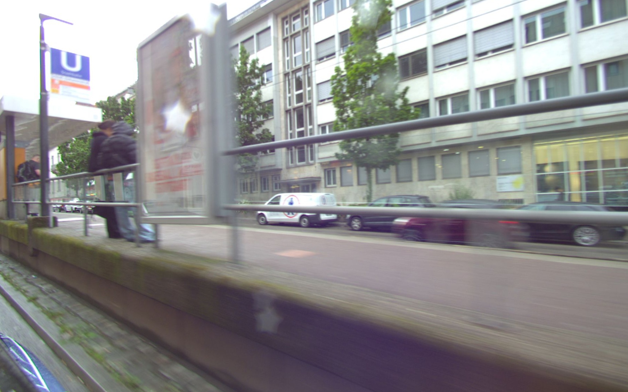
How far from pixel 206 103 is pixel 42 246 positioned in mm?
4730

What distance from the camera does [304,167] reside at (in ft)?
6.98

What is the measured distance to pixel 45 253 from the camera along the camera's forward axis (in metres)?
5.85

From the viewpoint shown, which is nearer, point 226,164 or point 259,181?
point 259,181

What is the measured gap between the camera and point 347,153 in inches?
76.9

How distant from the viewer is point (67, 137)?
11545mm

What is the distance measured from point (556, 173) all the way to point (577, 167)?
0.23 feet

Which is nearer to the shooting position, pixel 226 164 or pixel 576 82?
pixel 576 82

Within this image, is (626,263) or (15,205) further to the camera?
(15,205)

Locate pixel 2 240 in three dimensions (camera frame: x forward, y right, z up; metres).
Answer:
(8.77, -8.02, -1.12)

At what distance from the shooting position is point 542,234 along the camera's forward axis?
919 centimetres

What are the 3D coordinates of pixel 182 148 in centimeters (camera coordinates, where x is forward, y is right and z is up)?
(304, -117, 41)

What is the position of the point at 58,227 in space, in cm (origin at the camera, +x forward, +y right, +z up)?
(648, -485, -58)

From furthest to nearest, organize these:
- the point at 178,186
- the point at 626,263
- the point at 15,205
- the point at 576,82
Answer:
the point at 15,205
the point at 626,263
the point at 178,186
the point at 576,82

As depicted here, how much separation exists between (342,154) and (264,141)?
0.68 m

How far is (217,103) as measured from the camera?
2783 millimetres

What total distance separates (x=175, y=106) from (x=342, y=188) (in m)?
1.95

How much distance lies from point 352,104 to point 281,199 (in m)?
0.77

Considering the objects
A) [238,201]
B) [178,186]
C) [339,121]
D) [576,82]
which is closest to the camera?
[576,82]

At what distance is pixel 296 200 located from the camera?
218cm

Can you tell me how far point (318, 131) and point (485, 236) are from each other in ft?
31.2

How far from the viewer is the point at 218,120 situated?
274 cm

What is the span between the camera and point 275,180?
7.51ft
